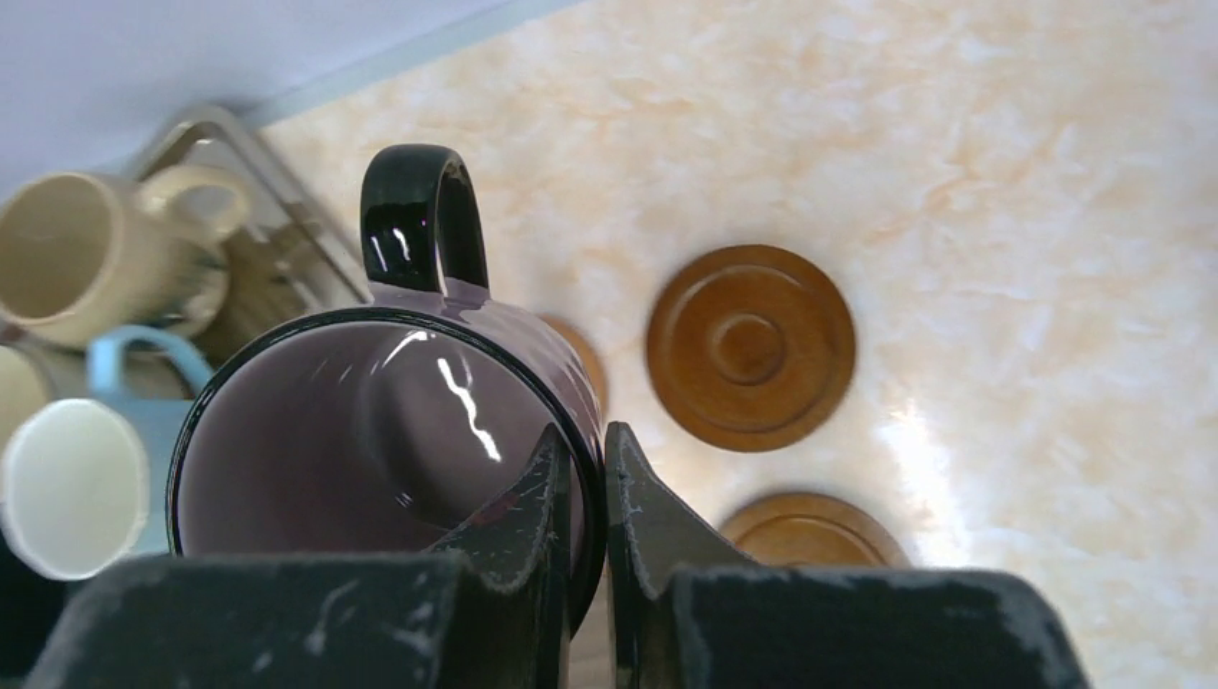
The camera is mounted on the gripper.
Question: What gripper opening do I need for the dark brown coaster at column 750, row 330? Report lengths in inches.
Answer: I'd say 4.3 inches.

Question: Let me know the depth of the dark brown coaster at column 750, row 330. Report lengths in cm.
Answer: 33.0 centimeters or so.

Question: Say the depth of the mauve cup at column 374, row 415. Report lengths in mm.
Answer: 156 millimeters from the camera.

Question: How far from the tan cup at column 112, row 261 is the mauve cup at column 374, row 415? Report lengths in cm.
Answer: About 26.0 centimeters, straight-line.

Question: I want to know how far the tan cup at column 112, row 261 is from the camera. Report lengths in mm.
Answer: It's about 315 millimeters away.

